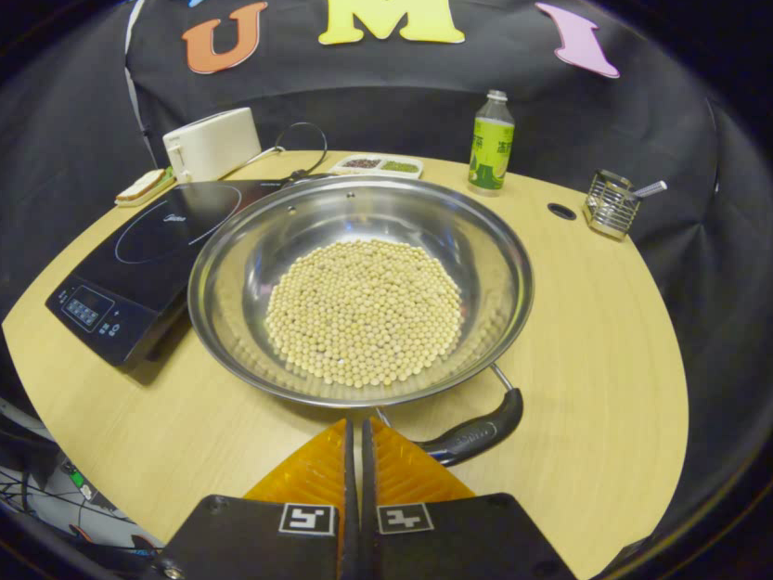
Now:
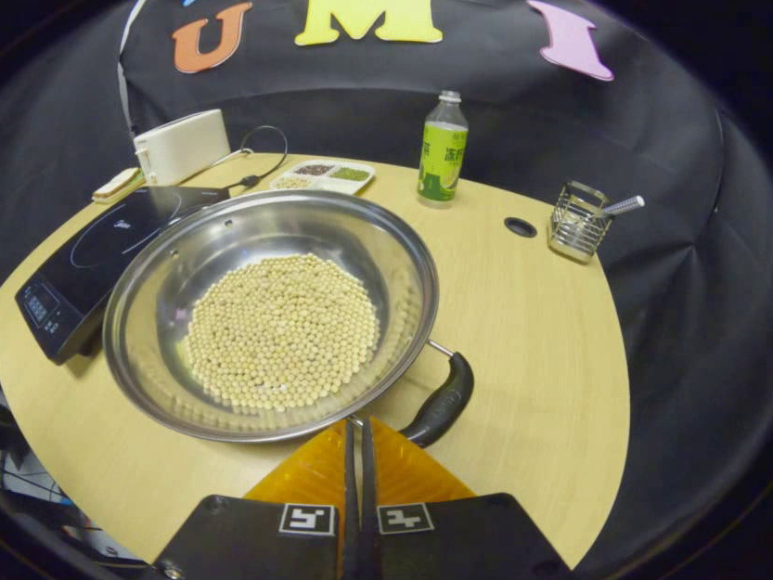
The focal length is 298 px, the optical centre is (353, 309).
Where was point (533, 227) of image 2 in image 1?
[571, 211]
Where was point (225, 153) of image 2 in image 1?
[257, 152]
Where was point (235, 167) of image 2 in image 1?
[274, 163]
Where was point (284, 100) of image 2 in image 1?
[312, 99]
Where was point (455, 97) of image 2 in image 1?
[501, 96]
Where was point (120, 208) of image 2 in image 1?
[163, 203]
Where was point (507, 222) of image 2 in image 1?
[549, 207]
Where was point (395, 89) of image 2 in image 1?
[424, 87]
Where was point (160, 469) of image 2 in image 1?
hidden
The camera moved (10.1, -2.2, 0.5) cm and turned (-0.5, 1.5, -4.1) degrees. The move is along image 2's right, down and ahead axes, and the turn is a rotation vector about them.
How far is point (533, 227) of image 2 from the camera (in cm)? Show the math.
Same point in image 1: (571, 211)
Lens distortion: too large to triangulate
Depth ≈ 40.3 cm
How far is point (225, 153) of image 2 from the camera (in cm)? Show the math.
Same point in image 1: (257, 152)
Lens distortion: too large to triangulate
Depth ≈ 61.2 cm
